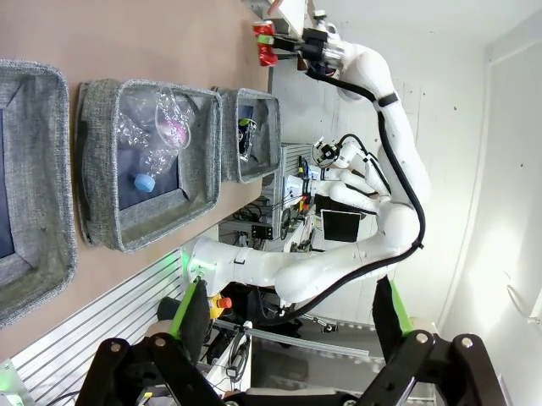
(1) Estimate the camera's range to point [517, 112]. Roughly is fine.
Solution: about 2.1 meters
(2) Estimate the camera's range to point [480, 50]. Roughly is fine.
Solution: about 2.7 meters
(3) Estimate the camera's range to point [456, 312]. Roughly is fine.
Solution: about 3.0 meters
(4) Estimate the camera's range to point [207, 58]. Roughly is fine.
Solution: about 0.6 meters
